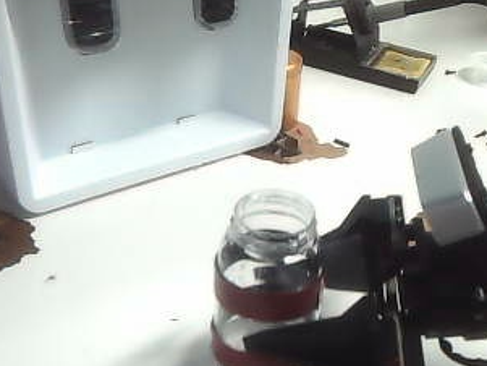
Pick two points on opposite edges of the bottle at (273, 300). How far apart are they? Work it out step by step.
True size ≈ 5.7 cm
Edge pixels: (217, 298), (318, 303)
Size in the image = √((318 - 217)² + (303 - 298)²) = 101 px
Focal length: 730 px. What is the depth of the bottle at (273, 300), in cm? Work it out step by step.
Distance from the camera = focal length × true size / size in the image = 730 × 5.7 / 101 = 41.2 cm
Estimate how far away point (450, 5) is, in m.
0.939
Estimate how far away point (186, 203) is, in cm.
61.9
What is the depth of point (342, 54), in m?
0.818
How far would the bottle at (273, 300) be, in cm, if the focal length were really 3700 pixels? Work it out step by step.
Distance from the camera = focal length × true size / size in the image = 3700 × 5.7 / 101 = 208.8 cm
